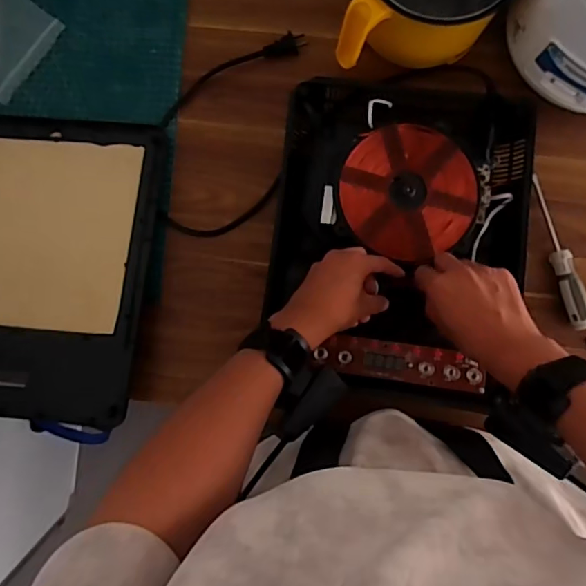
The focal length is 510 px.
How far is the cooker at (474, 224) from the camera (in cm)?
58.2
